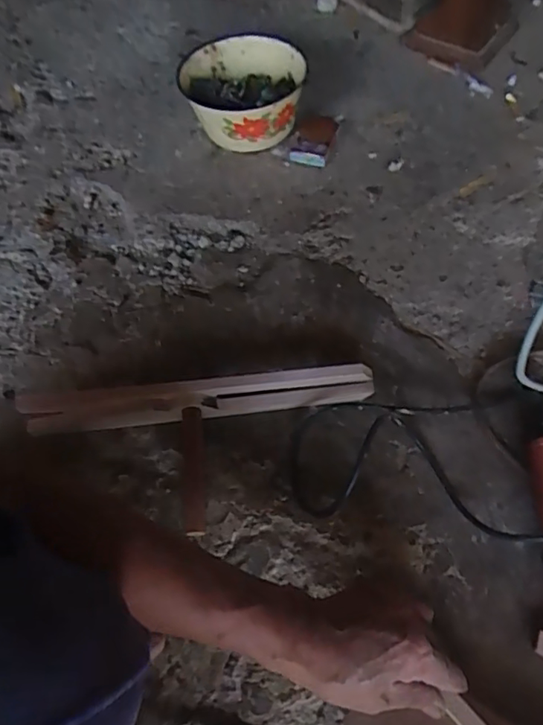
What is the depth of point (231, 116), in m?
0.759
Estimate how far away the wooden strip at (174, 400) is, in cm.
57.7
